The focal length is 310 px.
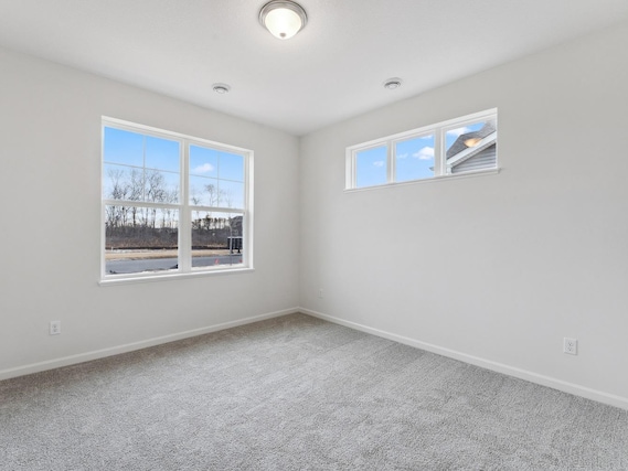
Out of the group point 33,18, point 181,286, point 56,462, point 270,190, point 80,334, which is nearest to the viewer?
point 56,462

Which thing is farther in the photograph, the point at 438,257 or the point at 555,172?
the point at 438,257

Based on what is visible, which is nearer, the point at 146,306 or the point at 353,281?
the point at 146,306

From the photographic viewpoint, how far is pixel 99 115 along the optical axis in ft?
9.37

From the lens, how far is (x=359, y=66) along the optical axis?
2.77 m

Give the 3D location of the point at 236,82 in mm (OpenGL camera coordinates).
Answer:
(-768, 1514, -3022)

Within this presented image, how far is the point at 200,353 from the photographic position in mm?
3027

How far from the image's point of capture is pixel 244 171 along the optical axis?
4.17m

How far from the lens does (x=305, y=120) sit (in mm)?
4065

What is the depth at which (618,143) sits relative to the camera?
7.56 ft

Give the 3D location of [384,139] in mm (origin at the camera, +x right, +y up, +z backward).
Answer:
(822, 1130, -3691)

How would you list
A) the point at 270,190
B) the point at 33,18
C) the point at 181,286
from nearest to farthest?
1. the point at 33,18
2. the point at 181,286
3. the point at 270,190

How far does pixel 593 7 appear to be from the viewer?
213 centimetres

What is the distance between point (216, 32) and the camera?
228cm

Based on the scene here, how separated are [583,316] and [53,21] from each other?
4.44 metres

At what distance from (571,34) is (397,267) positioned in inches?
93.9

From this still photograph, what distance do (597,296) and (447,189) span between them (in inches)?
55.2

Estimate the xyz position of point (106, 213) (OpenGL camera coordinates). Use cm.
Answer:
(-209, 22, -301)

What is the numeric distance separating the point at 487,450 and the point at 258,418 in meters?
1.35

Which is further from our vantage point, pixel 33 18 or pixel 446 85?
pixel 446 85

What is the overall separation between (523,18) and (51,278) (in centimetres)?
420

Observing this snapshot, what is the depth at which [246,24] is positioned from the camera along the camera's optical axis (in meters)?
2.20

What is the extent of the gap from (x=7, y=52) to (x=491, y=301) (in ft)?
15.1
